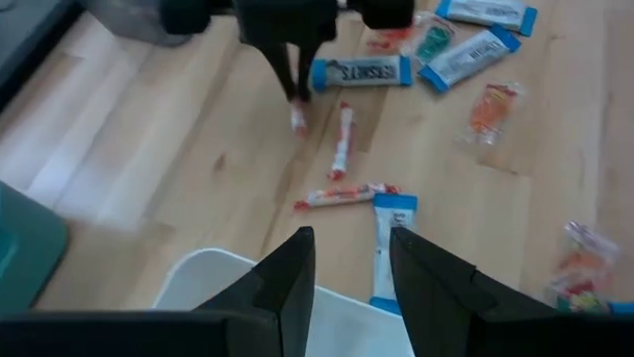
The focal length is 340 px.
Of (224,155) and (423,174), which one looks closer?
(423,174)

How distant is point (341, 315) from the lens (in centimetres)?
23.9

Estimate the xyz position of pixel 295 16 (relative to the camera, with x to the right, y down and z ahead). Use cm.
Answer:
(-1.3, -9.5, 19.8)

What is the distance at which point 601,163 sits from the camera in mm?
259

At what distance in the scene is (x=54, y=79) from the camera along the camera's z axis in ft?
1.280

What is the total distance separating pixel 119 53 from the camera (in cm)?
39.4

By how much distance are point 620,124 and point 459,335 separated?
31.5cm

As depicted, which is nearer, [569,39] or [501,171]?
[501,171]

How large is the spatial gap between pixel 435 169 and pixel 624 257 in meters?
0.141

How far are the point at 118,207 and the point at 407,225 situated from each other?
0.254m

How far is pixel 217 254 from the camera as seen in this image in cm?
19.1

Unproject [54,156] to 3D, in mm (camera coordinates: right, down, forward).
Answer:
(-265, -22, 342)

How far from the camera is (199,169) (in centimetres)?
31.1

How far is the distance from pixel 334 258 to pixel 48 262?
0.766 feet

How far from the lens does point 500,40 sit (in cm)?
31.3

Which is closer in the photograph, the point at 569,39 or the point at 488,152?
the point at 488,152

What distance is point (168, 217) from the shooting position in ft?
0.969

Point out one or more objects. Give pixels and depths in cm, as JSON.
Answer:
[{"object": "white bin", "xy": [213, 277], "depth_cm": 20.7}]
